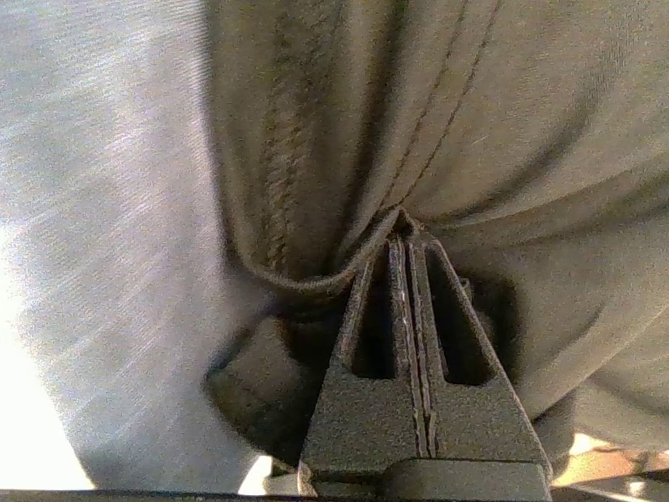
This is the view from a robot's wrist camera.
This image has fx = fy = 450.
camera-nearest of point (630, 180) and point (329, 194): Point (329, 194)
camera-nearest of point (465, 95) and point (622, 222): Point (465, 95)
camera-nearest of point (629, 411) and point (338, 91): Point (338, 91)
